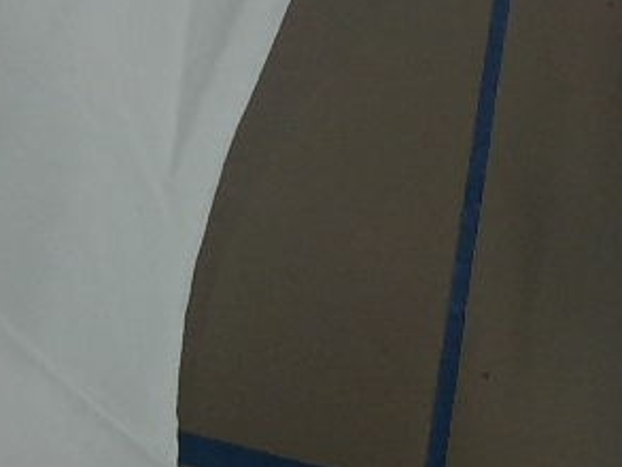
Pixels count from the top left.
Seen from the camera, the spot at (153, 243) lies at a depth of 30.0 cm.
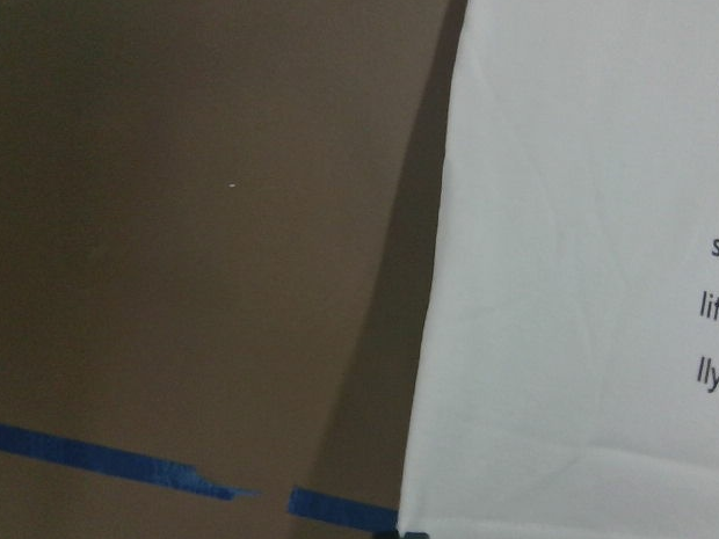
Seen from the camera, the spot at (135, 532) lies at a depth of 20.0 cm.
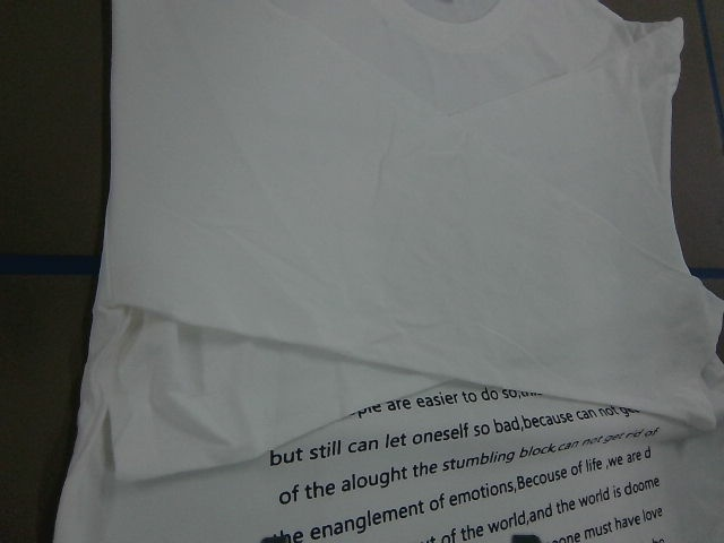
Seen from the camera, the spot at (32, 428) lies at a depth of 25.2 cm.
